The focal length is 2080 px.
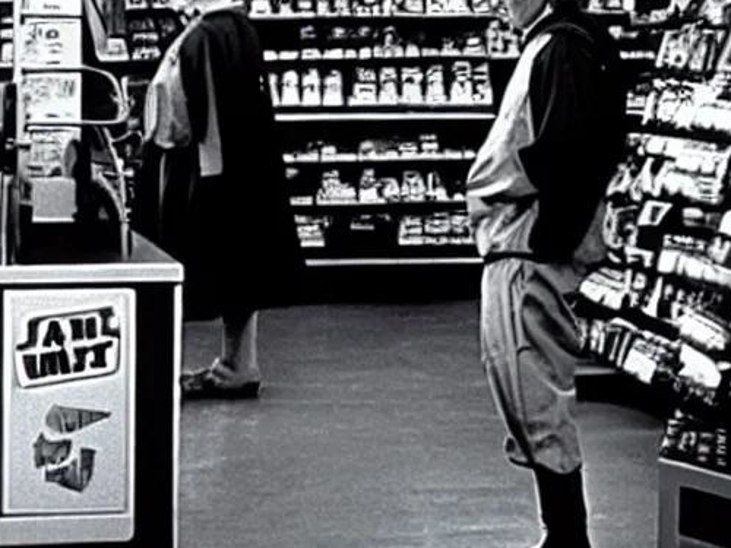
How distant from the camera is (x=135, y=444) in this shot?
4.82 m

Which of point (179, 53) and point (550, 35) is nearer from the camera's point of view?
point (550, 35)

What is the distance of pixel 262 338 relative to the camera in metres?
11.1

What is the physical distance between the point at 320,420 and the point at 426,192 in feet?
16.1

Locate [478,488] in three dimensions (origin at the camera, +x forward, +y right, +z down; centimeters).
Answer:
(712, 39, 73)

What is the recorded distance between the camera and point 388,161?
13.3 metres

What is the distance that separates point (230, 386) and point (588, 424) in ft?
5.29

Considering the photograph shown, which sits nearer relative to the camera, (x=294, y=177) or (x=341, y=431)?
(x=341, y=431)

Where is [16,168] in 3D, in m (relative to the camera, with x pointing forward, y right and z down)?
(5.35, -0.90, -0.27)

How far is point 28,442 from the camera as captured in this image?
4.77 meters

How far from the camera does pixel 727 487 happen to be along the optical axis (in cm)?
527

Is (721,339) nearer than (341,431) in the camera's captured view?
Yes

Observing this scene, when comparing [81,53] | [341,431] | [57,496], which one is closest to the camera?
[57,496]

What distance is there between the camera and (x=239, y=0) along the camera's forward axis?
12869 mm

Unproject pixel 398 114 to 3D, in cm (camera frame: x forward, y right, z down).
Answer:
(1320, 21, -101)

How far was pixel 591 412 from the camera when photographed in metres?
8.78

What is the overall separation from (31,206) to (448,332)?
6.37m

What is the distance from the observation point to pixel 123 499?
481 centimetres

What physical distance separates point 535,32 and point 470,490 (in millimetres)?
2095

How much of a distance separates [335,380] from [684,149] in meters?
2.71

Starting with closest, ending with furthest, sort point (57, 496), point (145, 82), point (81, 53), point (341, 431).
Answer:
point (57, 496), point (81, 53), point (341, 431), point (145, 82)

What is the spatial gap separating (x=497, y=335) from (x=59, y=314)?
1.26m

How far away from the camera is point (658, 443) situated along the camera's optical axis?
8.04m
